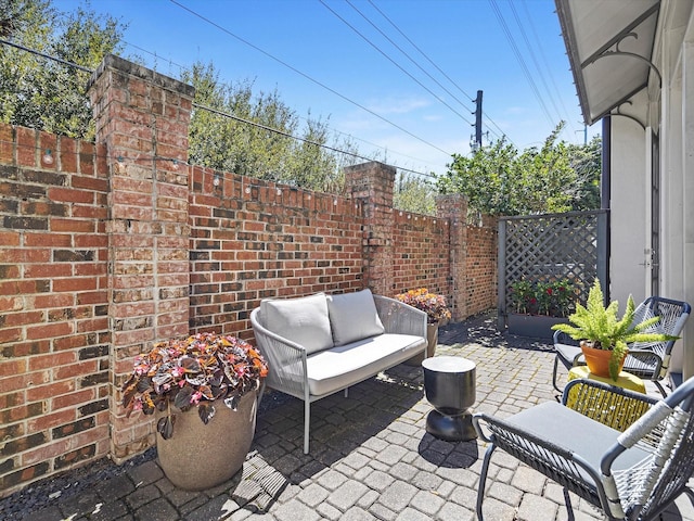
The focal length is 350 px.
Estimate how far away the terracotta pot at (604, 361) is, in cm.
242.4
